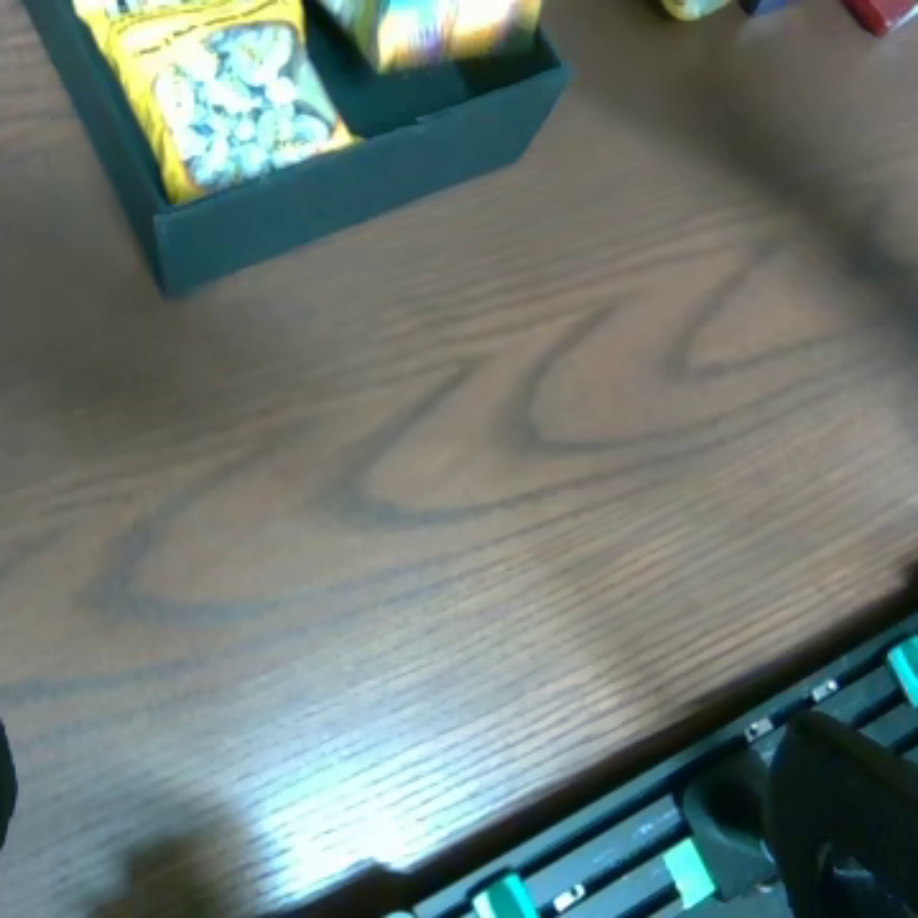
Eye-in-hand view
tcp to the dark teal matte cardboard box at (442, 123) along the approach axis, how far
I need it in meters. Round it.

0.32 m.

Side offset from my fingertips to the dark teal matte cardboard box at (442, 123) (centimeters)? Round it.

Right: 3 cm.

